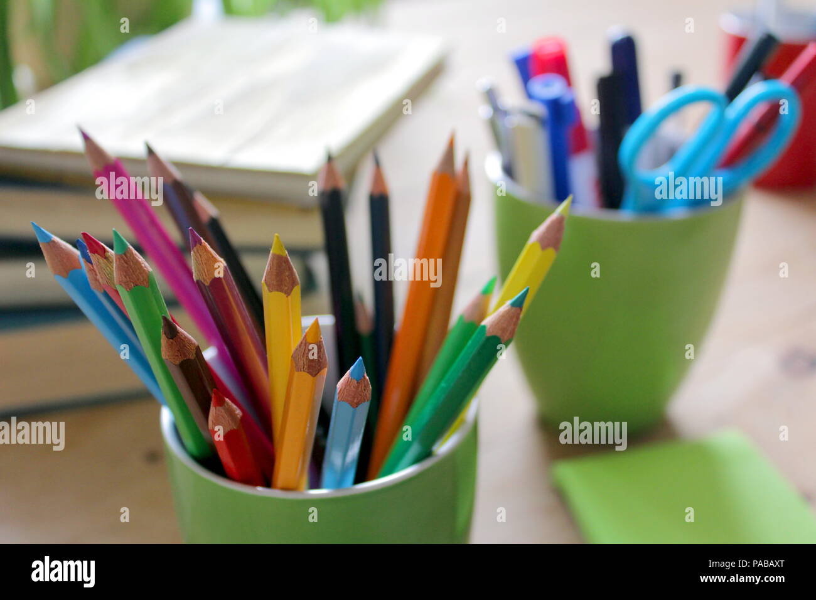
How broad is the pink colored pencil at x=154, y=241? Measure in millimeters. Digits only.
8
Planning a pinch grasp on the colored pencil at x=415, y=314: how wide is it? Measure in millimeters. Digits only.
8
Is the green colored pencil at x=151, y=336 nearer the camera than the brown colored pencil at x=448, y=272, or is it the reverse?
green colored pencil
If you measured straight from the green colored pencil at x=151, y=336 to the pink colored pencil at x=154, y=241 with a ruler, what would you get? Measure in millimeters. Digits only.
46
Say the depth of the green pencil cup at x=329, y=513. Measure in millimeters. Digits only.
335
